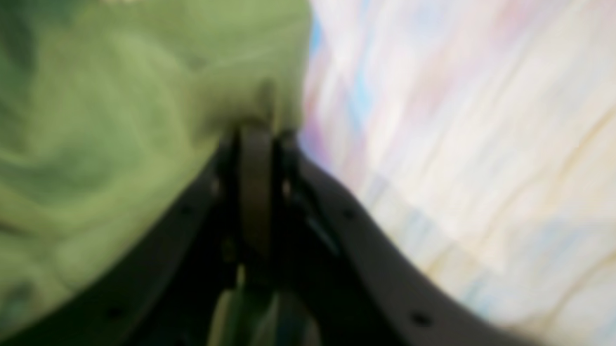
The image puts the point at 200,135 at a depth of 0.13 m.
In camera coordinates, the point at 501,76 has a depth of 0.13 m.
The point at 406,144 is at a depth of 0.14 m.
Between the point at 164,248 and the point at 285,36, the greater distance from the camera belongs to the point at 285,36.
